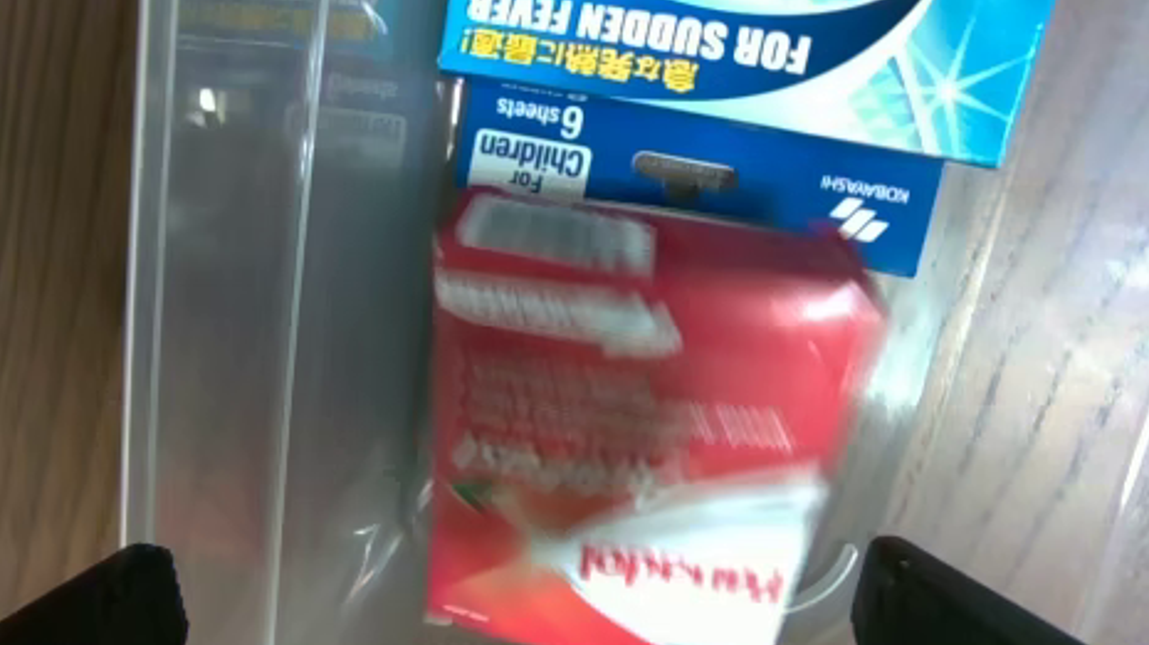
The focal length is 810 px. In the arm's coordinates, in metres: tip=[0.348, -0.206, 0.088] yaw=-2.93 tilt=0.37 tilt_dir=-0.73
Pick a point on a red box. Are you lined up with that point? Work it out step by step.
Red box: at (658, 337)
Going straight down, the gripper lands at: (550, 456)
Error right in the image ~ 0.018 m
Error up in the image ~ 0.022 m
Image right, in the arm's axes = (cos(yaw), sin(yaw)) = (cos(-2.93), sin(-2.93)) = (-0.978, -0.210)
Image up, in the arm's axes = (-sin(yaw), cos(yaw)) = (0.210, -0.978)
Move = error right * image right + error up * image up = 0.018 * (-0.978, -0.210) + 0.022 * (0.210, -0.978) = (-0.013, -0.025) m
Target = tip + move = (0.348, -0.206) + (-0.013, -0.025) = (0.335, -0.231) m
Length of the move = sqrt((-0.013)**2 + (-0.025)**2) = 0.028 m
Lined up (within 0.02 m)? 0.028 >= 0.02, so no
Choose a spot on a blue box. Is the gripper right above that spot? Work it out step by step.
Blue box: at (824, 8)
Going straight down, the gripper lands at: (550, 456)
Error right in the image ~ 0.043 m
Error up in the image ~ 0.076 m
Image right, in the arm's axes = (cos(yaw), sin(yaw)) = (cos(-2.93), sin(-2.93)) = (-0.978, -0.210)
Image up, in the arm's axes = (-sin(yaw), cos(yaw)) = (0.210, -0.978)
Move = error right * image right + error up * image up = 0.043 * (-0.978, -0.210) + 0.076 * (0.210, -0.978) = (-0.026, -0.083) m
Target = tip + move = (0.348, -0.206) + (-0.026, -0.083) = (0.322, -0.289) m
Length of the move = sqrt((-0.026)**2 + (-0.083)**2) = 0.087 m
Lined up (within 0.02 m)? 0.087 >= 0.02, so no
